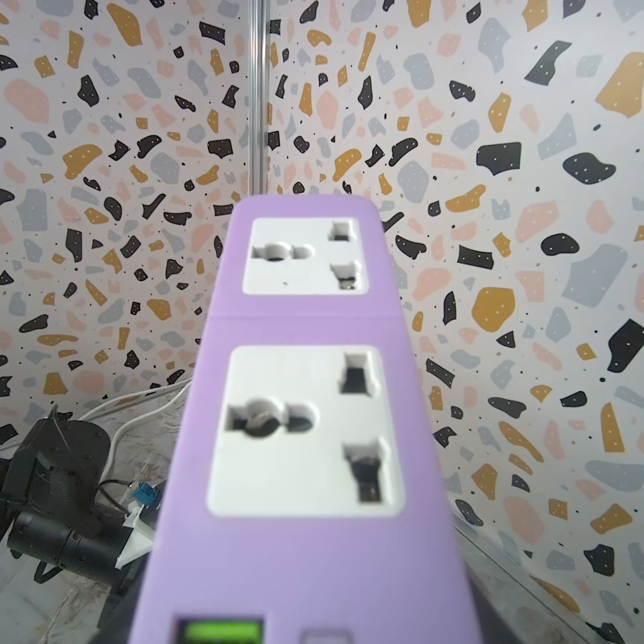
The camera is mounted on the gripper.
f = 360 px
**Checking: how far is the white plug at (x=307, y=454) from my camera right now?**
6.2 cm

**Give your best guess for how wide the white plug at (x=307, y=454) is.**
3.2 cm

